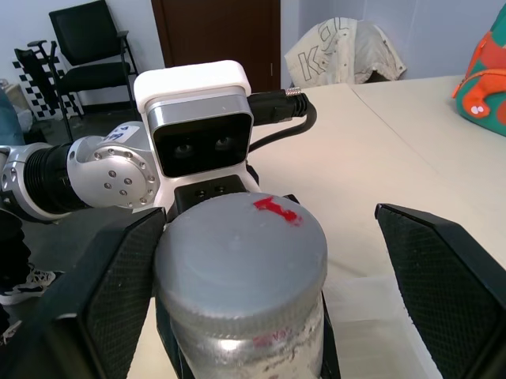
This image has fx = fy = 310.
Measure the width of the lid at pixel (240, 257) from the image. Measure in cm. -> Approximately 4.6 cm
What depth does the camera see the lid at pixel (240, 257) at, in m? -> Approximately 0.081 m
